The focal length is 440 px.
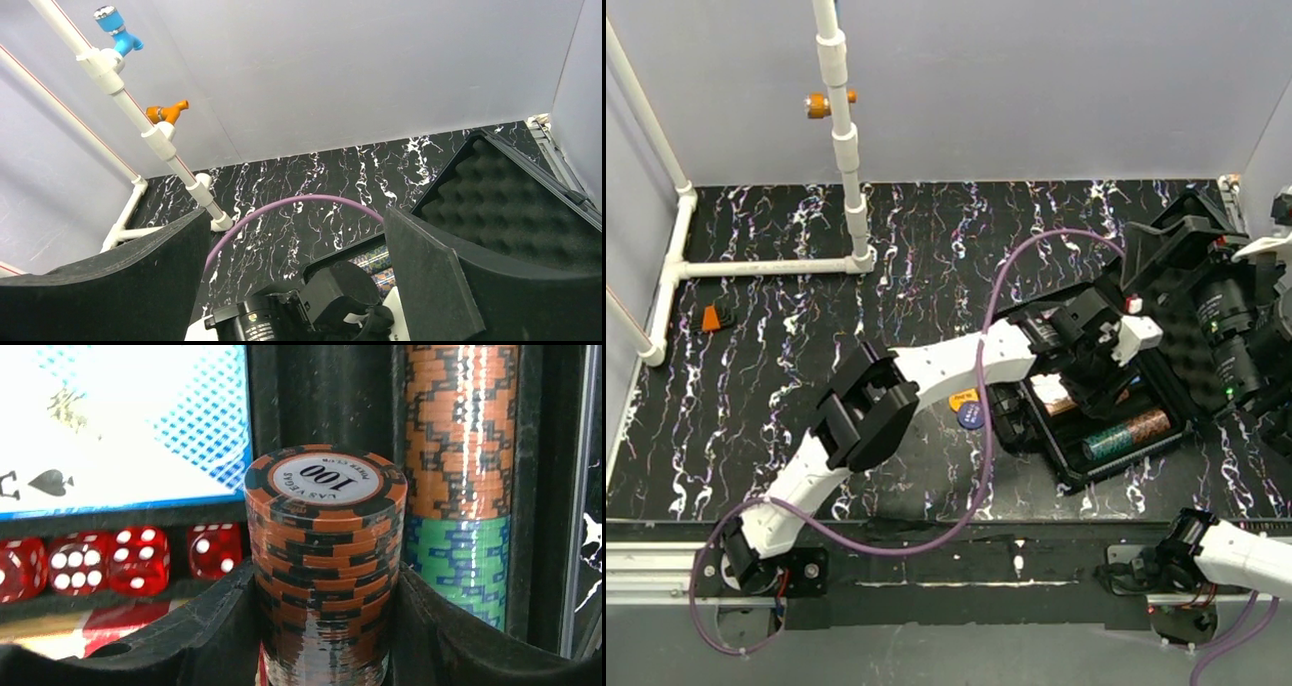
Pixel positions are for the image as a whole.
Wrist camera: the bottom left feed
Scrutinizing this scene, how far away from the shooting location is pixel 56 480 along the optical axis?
0.450 feet

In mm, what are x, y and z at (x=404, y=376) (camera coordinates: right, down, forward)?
(37, -49, 154)

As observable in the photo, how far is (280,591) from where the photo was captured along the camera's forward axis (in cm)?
10.8

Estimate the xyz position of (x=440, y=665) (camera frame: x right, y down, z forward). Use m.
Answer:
(0.025, 0.026, 0.076)

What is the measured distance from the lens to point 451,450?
0.146 meters

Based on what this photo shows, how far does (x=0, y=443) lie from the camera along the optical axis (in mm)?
132

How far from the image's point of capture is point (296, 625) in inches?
4.36

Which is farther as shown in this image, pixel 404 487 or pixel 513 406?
pixel 513 406

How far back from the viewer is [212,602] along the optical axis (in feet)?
0.336

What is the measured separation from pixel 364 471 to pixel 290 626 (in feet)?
0.141

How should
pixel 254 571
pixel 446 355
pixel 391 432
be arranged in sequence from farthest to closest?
1. pixel 391 432
2. pixel 446 355
3. pixel 254 571

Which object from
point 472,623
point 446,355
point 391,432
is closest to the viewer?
point 472,623

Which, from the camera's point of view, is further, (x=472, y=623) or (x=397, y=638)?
(x=397, y=638)

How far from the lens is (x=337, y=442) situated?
173mm

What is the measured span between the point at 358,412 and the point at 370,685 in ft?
0.322

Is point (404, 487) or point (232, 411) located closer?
point (404, 487)

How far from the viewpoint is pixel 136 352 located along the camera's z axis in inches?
5.33

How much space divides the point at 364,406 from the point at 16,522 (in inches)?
4.82

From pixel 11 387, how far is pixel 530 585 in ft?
0.623

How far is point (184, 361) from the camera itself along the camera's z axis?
5.45 inches

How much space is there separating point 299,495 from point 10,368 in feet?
0.305

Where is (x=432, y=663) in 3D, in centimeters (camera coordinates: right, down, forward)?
(2.5, 2.8, 8.1)

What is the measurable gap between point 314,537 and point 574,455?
11.1cm
